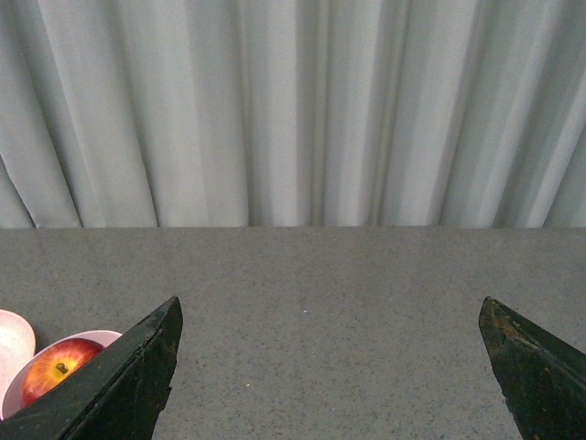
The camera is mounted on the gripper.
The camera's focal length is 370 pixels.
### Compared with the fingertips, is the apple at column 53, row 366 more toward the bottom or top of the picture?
Bottom

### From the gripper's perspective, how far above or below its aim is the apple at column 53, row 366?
Down by 22.2 centimeters

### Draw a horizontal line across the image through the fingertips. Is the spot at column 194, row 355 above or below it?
Below

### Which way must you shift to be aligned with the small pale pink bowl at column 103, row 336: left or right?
Left

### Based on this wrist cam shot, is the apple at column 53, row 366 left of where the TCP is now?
Yes

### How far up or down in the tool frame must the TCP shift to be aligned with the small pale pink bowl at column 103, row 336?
Down by 24.7 centimeters

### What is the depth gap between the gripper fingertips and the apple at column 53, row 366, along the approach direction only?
Approximately 15.6 centimeters

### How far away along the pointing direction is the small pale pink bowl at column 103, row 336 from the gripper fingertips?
Approximately 21.6 centimeters

